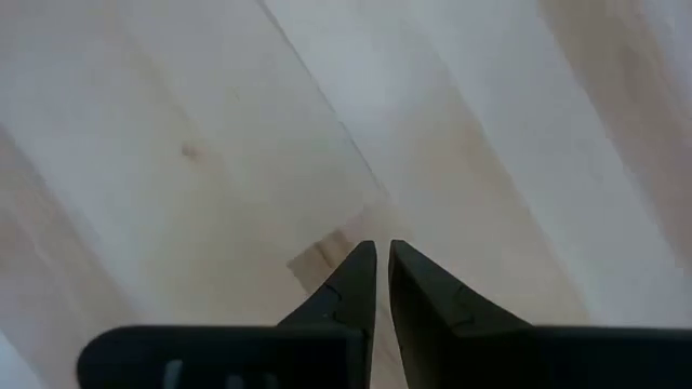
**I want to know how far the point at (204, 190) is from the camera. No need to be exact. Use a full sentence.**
The distance between the lens and the point at (204, 190) is 12 centimetres.

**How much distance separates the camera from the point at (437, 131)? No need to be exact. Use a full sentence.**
From where the picture was taken, the point at (437, 131) is about 13 centimetres away.

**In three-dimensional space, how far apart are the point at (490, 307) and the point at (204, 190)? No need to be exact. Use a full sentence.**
As the crow flies, the point at (490, 307) to the point at (204, 190) is 10 centimetres.

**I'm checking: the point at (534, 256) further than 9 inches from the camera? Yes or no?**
No

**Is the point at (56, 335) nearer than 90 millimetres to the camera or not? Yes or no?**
No

